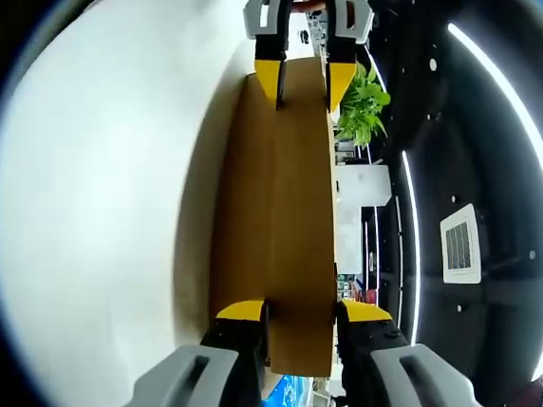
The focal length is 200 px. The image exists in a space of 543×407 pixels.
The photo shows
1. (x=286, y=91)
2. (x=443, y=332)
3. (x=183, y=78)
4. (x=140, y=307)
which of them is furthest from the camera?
(x=443, y=332)

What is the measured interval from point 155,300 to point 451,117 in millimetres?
3519

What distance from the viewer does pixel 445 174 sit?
7.407 ft

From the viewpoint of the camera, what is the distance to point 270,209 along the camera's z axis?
0.441 ft

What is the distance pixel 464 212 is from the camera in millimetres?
1667

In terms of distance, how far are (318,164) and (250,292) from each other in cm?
9.7

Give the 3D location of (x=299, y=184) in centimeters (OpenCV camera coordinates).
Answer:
(1.8, -1.2, 13.0)

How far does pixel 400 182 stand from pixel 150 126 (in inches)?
204.35

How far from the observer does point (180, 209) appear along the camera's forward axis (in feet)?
0.42

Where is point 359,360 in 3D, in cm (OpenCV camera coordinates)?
(2.8, 5.3, 4.7)

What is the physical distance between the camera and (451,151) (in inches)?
80.03

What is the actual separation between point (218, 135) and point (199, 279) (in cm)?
12.5

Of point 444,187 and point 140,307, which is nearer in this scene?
point 140,307

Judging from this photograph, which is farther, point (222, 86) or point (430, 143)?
point (430, 143)

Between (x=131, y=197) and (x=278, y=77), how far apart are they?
136 millimetres

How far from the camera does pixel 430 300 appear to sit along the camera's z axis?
238.9cm

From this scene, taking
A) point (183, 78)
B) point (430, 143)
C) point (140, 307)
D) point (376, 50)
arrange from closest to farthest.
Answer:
point (140, 307), point (183, 78), point (430, 143), point (376, 50)

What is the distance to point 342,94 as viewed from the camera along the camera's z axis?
0.14m

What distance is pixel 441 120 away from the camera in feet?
6.97

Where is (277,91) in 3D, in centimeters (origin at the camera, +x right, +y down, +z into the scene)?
(0.3, -9.5, 15.0)

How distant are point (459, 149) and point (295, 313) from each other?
324.4 centimetres

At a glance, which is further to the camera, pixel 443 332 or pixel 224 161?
pixel 443 332

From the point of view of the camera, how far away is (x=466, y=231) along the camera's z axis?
62.55 inches
